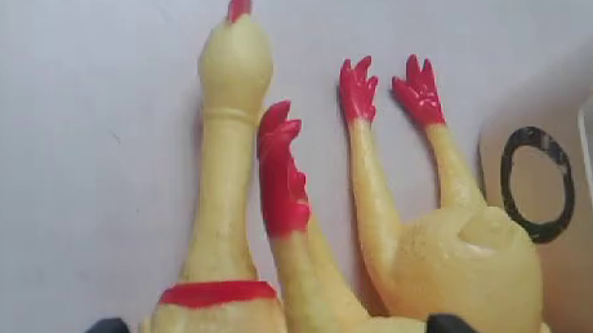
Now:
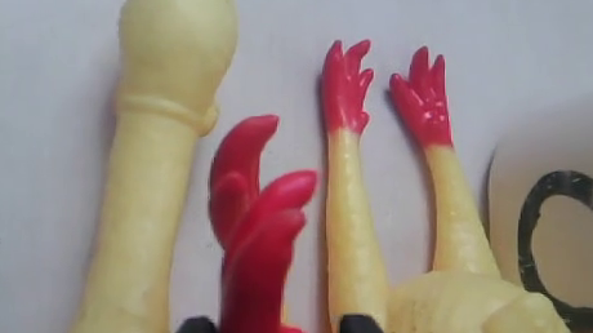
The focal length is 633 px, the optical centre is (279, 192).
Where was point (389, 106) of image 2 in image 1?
[396, 103]
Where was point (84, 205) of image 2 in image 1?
[187, 186]
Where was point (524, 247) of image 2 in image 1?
[505, 189]
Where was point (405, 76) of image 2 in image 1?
[403, 78]
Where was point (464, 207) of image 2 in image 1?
[458, 167]
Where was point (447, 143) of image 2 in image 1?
[441, 122]
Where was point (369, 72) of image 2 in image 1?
[374, 79]
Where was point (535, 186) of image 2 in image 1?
[507, 143]
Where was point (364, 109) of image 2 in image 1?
[372, 104]
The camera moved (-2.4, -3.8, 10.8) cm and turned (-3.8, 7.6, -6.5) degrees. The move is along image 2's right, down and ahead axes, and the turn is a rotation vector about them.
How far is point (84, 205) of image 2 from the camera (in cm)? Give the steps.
Match in image 1: (187, 186)
Lens distortion: small
Without the rotation = (187, 186) rotated by (3.8, -7.6, 6.5) degrees = (102, 128)
Disparity in y = 128 − 205 = -77 px
Pixels from centre = 128 − 192 = -64 px
Depth = (focal length × move down − pixels from centre × move ahead) / disparity = (633 × (-3.8) − (-64) × 10.8) / (-77) = (-2405.4 − (-691.2)) / (-77) = -1714.2 / (-77) = 22.3 cm
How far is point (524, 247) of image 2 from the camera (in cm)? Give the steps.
Match in image 1: (505, 189)
Lens distortion: small
Without the rotation = (505, 189) rotated by (3.8, -7.6, 6.5) degrees = (416, 168)
Disparity in x = 416 − 524 = -108 px
Pixels from centre = 416 − 279 = 137 px
Depth = (focal length × move right − pixels from centre × move ahead) / disparity = (633 × (-2.4) − 137 × 10.8) / (-108) = (-1519.2 − 1479.6) / (-108) = -2998.8 / (-108) = 27.8 cm
